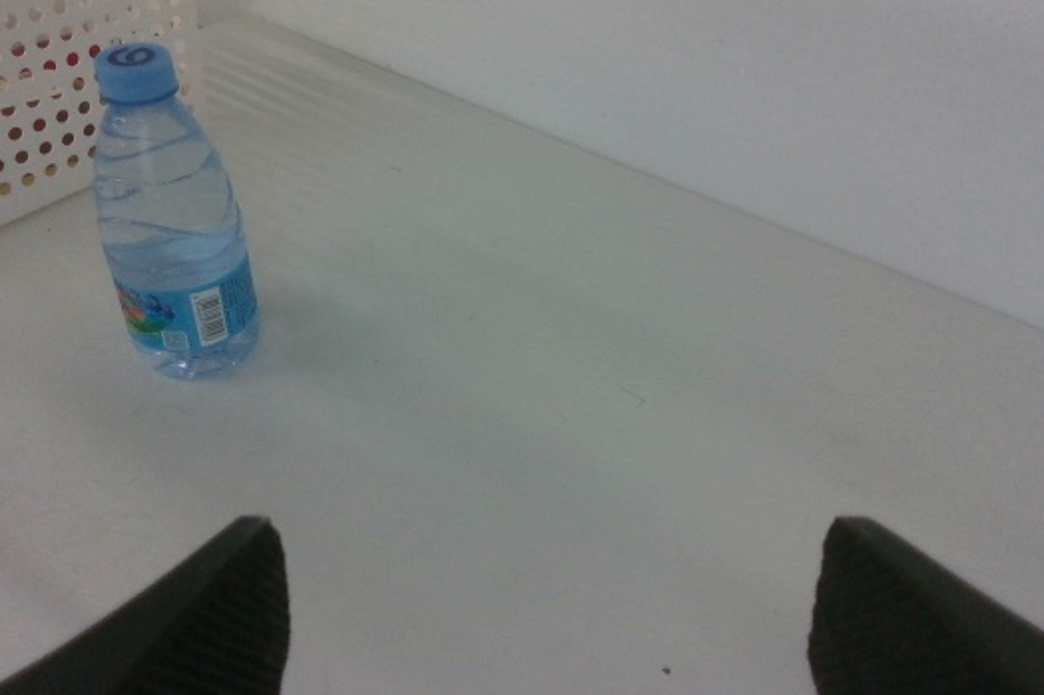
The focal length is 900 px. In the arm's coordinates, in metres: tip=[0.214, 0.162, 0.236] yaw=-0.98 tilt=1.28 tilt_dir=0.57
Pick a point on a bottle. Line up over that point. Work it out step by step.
Bottle: pixel (174, 239)
Where the gripper would land: below the image
Error right in the image ~ -0.153 m
Error up in the image ~ 0.278 m
Image right, in the arm's axes = (cos(yaw), sin(yaw)) = (cos(-0.98), sin(-0.98)) = (0.557, -0.830)
Image up, in the arm's axes = (-sin(yaw), cos(yaw)) = (0.830, 0.557)
Move = error right * image right + error up * image up = -0.153 * (0.557, -0.830) + 0.278 * (0.830, 0.557) = (0.146, 0.282) m
New position = tip + move = (0.214, 0.162) + (0.146, 0.282) = (0.360, 0.444) m
Distance to move = sqrt(0.146**2 + 0.282**2) = 0.318 m
Lined up already (within 0.02 m)? 0.318 >= 0.02, so no
